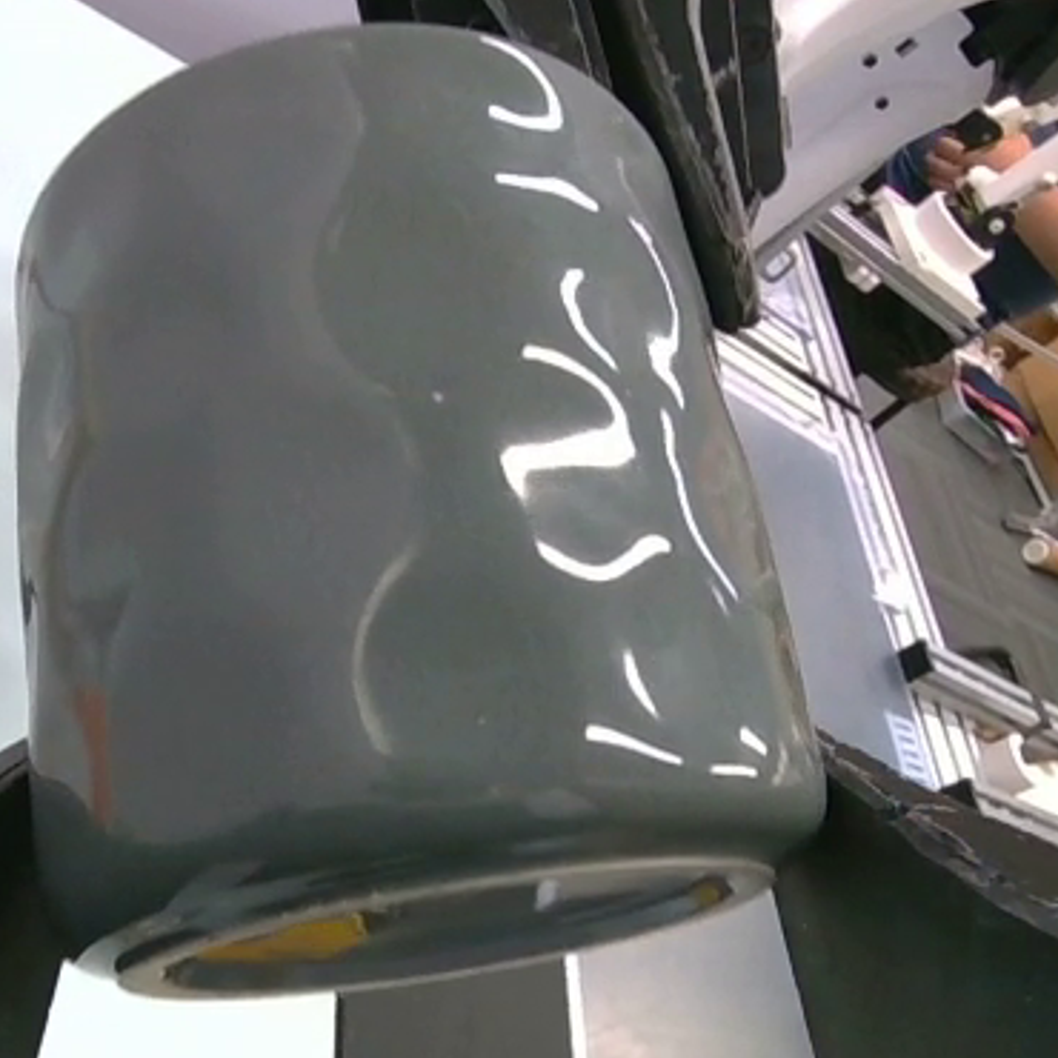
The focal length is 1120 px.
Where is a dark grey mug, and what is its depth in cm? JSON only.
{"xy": [416, 687], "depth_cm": 9.2}
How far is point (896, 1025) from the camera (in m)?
0.098
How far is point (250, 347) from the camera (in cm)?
10.3
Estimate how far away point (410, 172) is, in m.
0.108
